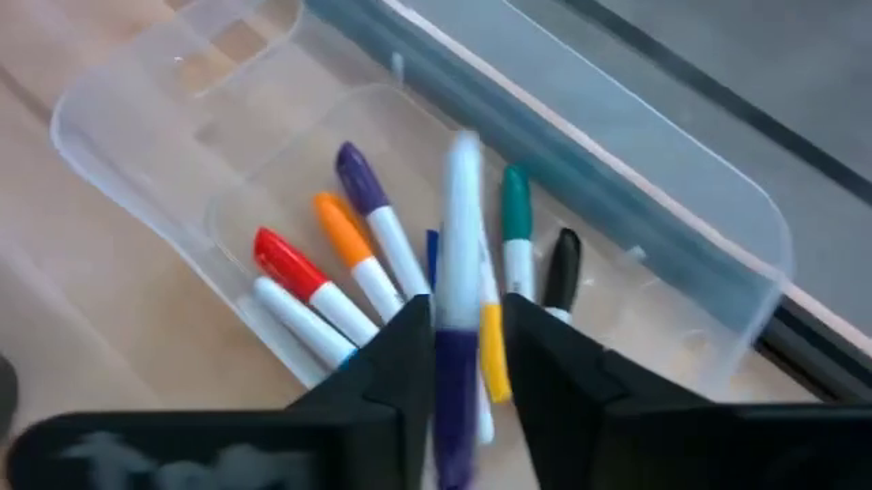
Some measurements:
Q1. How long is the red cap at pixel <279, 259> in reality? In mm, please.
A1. Looks like 36 millimetres.

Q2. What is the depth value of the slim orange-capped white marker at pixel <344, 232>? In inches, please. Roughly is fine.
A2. It's roughly 8 inches from the lens.

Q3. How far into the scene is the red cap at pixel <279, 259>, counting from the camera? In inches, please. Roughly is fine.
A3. 8 inches, roughly.

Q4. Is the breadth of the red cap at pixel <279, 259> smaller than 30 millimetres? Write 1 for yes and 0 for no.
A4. 1

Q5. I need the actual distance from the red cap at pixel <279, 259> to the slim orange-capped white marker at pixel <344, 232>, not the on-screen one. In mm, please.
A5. My estimate is 30 millimetres.

